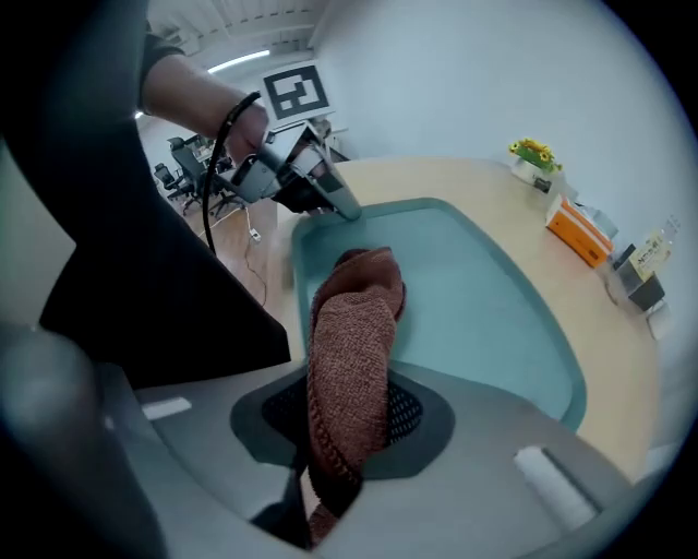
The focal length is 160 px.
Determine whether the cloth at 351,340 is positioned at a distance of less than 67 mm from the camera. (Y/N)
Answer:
N
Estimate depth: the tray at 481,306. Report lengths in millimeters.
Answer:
136 mm
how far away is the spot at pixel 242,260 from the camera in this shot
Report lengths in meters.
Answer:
1.273 m
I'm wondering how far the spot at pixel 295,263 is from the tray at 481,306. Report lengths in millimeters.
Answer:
200 mm
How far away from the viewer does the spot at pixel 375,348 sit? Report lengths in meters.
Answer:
0.084 m
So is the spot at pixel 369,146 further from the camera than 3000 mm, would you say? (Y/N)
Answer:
N
